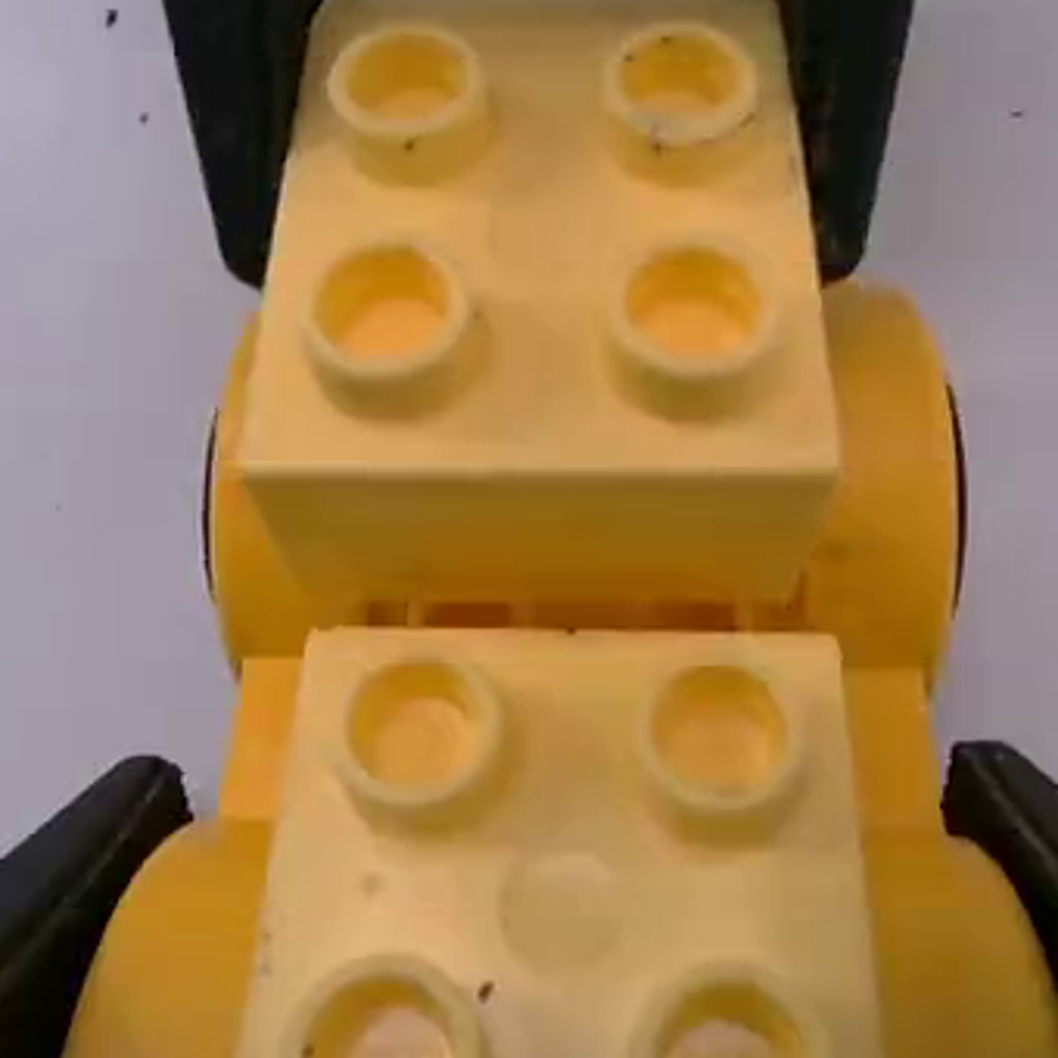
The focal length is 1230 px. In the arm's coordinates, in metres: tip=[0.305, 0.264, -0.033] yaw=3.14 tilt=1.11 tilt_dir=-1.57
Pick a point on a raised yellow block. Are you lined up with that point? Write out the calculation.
Raised yellow block: pixel (543, 238)
Going straight down, the gripper lands at: (579, 822)
Offset right in the picture ≈ -0.001 m
Offset up in the picture ≈ 0.018 m
Picture right, in the arm's axes = (cos(yaw), sin(yaw)) = (cos(3.14), sin(3.14)) = (-1.000, 0.002)
Picture up, in the arm's axes = (-sin(yaw), cos(yaw)) = (-0.002, -1.000)
Move = offset right · picture right + offset up · picture up = -0.001 · (-1.000, 0.002) + 0.018 · (-0.002, -1.000) = (0.001, -0.018) m
New position = tip + move = (0.305, 0.264) + (0.001, -0.018) = (0.306, 0.246) m
Length of the move = √(0.001² + (-0.018)²) = 0.018 m
Lined up (within 0.02 m)? 0.018 < 0.02, so yes
